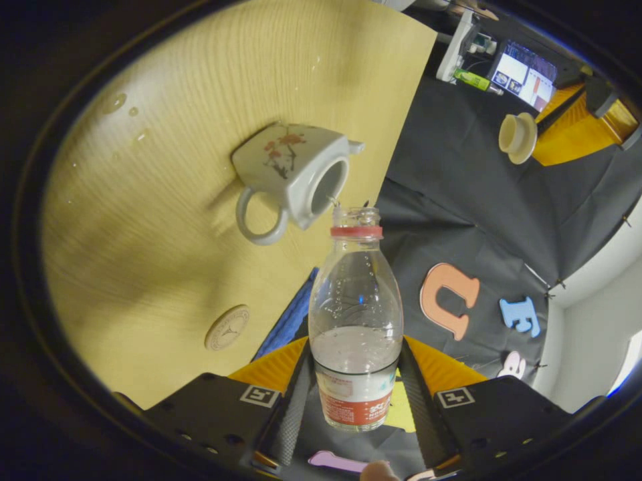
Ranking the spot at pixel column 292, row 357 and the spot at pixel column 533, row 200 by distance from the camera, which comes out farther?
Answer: spot at pixel column 533, row 200
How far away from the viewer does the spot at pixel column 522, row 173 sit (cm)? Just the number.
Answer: 61.3
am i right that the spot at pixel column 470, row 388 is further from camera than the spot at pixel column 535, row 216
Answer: No
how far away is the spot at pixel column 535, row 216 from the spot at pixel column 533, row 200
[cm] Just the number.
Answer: 9.8
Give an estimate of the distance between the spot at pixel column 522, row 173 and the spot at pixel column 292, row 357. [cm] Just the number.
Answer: 115.6
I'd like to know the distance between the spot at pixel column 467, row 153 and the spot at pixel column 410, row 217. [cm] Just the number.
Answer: 42.9
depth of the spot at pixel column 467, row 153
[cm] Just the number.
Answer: 69.4
